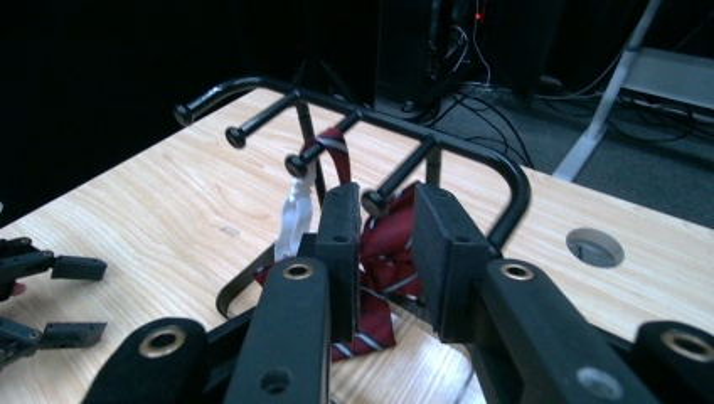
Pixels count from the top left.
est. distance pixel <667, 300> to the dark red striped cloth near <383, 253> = 0.258 metres
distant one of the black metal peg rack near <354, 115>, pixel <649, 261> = Pixel <649, 261>
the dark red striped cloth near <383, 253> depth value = 0.244 metres
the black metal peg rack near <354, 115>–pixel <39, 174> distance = 0.866 metres
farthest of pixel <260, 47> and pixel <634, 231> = Pixel <260, 47>
